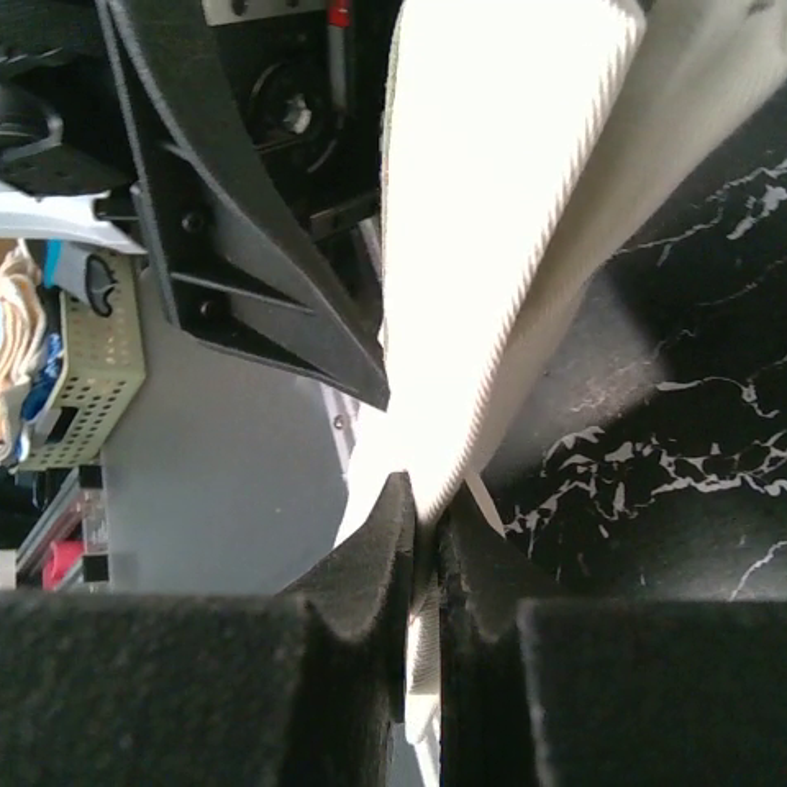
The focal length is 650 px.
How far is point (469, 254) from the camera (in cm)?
11.6
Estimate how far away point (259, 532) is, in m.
0.491
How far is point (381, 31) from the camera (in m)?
0.215
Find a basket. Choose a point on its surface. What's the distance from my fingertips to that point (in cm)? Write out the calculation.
Where the fingertips would meet: pixel (431, 485), depth ≈ 14.9 cm
Basket: pixel (104, 368), depth ≈ 66.4 cm
Ahead = object depth − fingertip depth = 66.4 − 14.9 = 51.5 cm
Right of the fingertips ≈ -34.9 cm
Down from the fingertips ≈ -5.3 cm
Total distance = √(ahead² + right² + down²) = √(51.5² + (-34.9)² + (-5.3)²) = 62.4 cm
